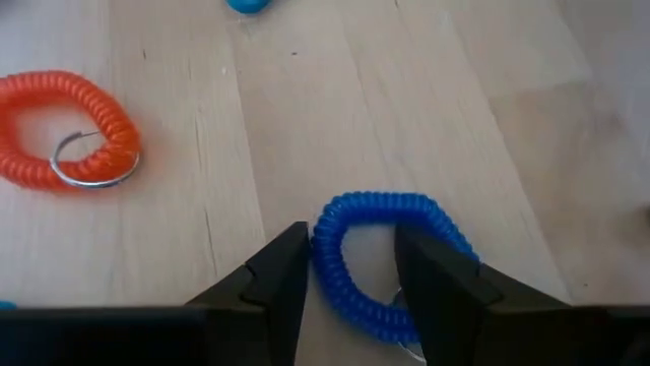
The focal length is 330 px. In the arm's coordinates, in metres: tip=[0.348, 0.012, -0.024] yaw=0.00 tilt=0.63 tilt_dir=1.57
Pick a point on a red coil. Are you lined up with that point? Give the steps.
Red coil: pixel (67, 126)
Going straight down, the gripper lands at: (355, 238)
Offset right in the image ≈ -0.094 m
Offset up in the image ≈ 0.034 m
Image right, in the arm's axes = (cos(yaw), sin(yaw)) = (cos(0.00), sin(0.00)) = (1.000, 0.000)
Image up, in the arm's axes = (-sin(yaw), cos(yaw)) = (0.000, 1.000)
Move = offset right × image right + offset up × image up = -0.094 × (1.000, 0.000) + 0.034 × (0.000, 1.000) = (-0.094, 0.034) m
Target = tip + move = (0.348, 0.012) + (-0.094, 0.034) = (0.254, 0.046) m
Distance to move = √((-0.094)² + 0.034²) = 0.100 m
Lined up (within 0.02 m)? 0.100 ≥ 0.02, so no
